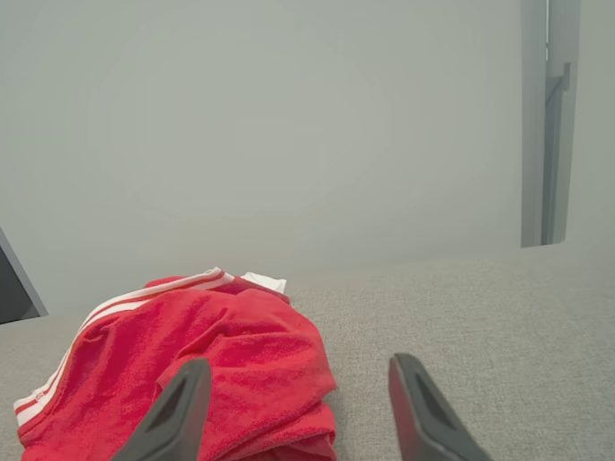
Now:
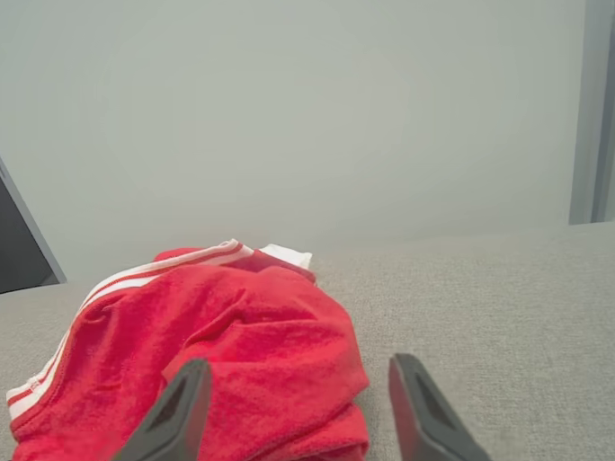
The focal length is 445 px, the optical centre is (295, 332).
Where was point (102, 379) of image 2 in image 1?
[100, 390]
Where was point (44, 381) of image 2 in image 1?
[47, 392]
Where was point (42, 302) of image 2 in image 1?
[30, 333]
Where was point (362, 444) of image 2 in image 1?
[330, 433]
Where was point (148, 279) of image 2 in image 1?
[141, 302]
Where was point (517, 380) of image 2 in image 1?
[464, 380]
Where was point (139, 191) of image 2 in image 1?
[121, 227]
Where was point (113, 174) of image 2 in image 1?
[96, 211]
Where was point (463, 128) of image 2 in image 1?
[421, 163]
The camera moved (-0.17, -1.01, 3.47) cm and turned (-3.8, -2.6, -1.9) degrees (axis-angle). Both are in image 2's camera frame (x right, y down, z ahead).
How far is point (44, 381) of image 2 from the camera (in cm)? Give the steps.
In image 1: (47, 392)
Lens distortion: small
Without the rotation = (47, 392) rotated by (3.8, 2.6, 1.9) degrees = (73, 353)
Shift in x = 73 - 44 = 29 px
Pixels from centre = 73 - 295 = -222 px
Depth = (focal length · move right - pixels from centre · move ahead) / shift = (445 · (-0.17) - (-222) · 3.47) / 29 = (-75.65 - (-770.34)) / 29 = 694.69 / 29 = 24.0 cm
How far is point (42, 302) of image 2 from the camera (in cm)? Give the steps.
In image 1: (30, 333)
Lens distortion: small
Without the rotation = (30, 333) rotated by (3.8, 2.6, 1.9) degrees = (57, 296)
Shift in x = 57 - 42 = 15 px
Pixels from centre = 57 - 295 = -238 px
Depth = (focal length · move right - pixels from centre · move ahead) / shift = (445 · (-0.17) - (-238) · 3.47) / 15 = (-75.65 - (-825.86)) / 15 = 750.21 / 15 = 50.0 cm
